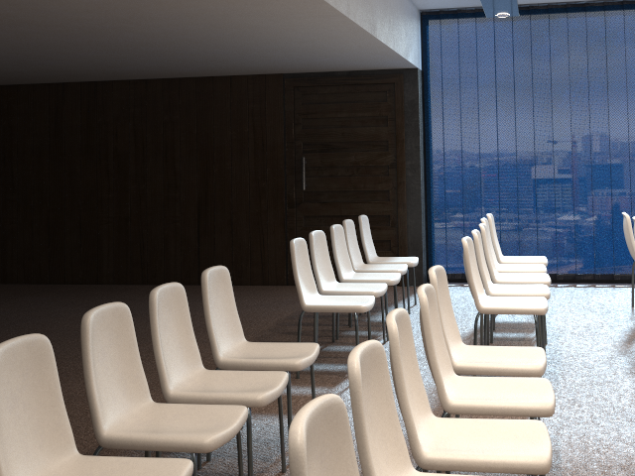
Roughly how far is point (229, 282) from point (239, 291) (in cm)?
520

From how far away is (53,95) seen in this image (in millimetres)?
10774

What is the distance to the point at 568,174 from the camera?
377 inches

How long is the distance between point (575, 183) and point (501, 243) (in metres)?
1.07

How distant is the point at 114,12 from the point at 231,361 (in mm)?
2669

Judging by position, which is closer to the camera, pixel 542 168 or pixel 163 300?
pixel 163 300

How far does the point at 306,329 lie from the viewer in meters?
7.62

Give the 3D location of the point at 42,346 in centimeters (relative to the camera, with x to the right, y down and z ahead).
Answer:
(-90, 35, 301)

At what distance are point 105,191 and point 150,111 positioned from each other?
1.12 metres

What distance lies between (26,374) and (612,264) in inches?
308

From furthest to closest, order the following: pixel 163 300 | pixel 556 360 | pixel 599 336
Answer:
pixel 599 336 > pixel 556 360 > pixel 163 300

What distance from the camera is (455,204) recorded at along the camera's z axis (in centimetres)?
991

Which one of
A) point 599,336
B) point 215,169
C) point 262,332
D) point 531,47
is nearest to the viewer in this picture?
point 599,336

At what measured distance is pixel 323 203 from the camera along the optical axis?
1008 centimetres

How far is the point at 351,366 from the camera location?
2454 millimetres

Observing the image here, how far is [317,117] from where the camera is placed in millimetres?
10006

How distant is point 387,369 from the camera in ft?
9.07

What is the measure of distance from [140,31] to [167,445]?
418 cm

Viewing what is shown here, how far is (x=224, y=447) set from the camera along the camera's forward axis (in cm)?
463

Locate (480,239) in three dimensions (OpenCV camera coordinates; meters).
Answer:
(1.23, 0.01, 6.57)

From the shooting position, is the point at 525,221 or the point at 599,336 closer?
the point at 599,336

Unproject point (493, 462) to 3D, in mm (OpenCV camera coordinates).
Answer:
(568, 713, 2895)

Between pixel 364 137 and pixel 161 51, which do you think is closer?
pixel 161 51
